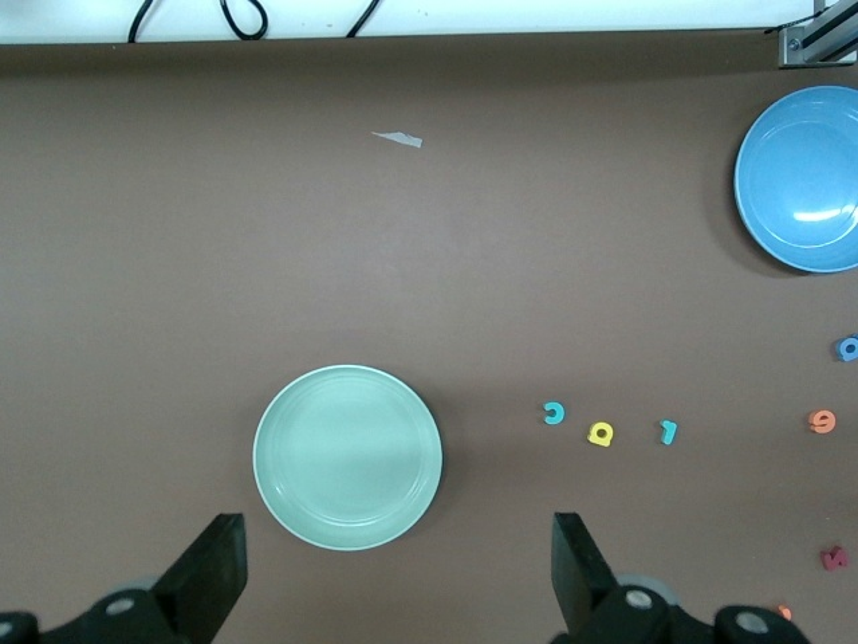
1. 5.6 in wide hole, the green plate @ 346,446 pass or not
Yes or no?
no
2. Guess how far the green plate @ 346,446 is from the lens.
~0.565 m
